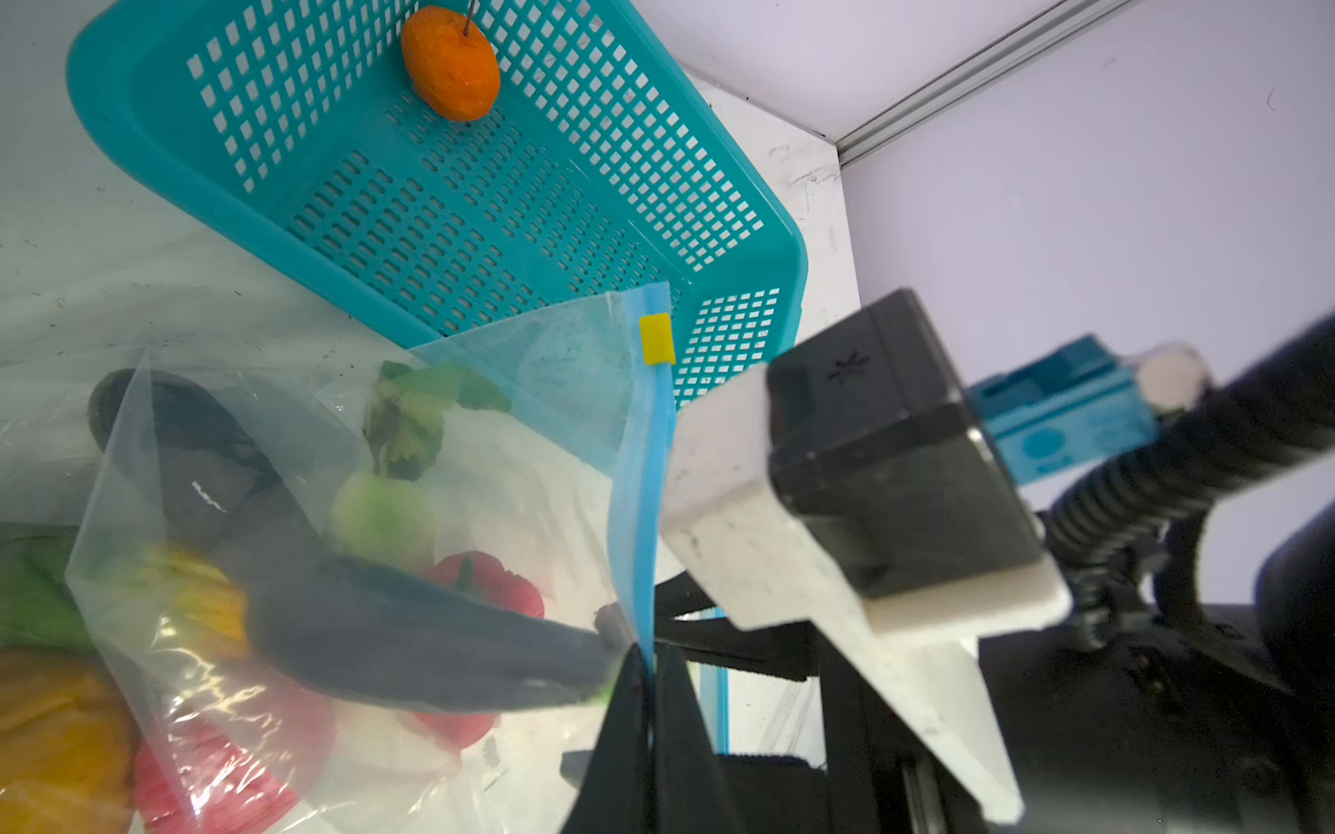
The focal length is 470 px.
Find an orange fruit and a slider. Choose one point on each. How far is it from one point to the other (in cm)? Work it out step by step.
Orange fruit: pixel (450, 65), depth ≈ 29.2 cm
Slider: pixel (656, 339), depth ≈ 13.8 cm
Difference in the image plane ≈ 22.2 cm
Depth difference = 29.2 − 13.8 = 15.4 cm
Straight-line distance = √(difference in the image plane² + depth difference²) = √(22.2² + 15.4²) = 27.0 cm
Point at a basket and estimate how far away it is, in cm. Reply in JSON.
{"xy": [505, 238], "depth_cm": 34.4}
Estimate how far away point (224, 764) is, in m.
0.183
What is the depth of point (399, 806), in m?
0.253
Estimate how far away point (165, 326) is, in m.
0.229
